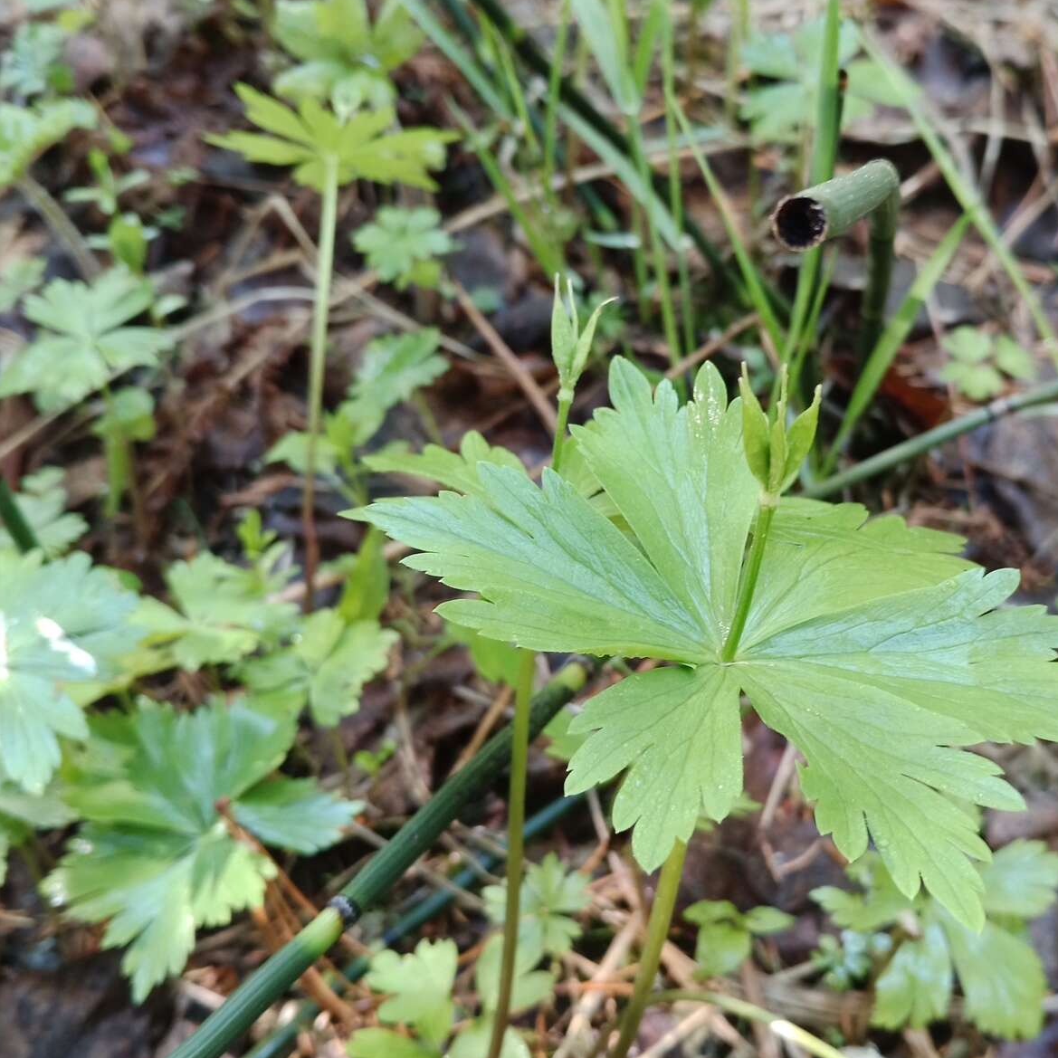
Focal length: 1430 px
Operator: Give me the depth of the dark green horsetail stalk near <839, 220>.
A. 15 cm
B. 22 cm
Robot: B. 22 cm
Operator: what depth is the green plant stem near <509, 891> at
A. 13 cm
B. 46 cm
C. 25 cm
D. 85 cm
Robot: C. 25 cm
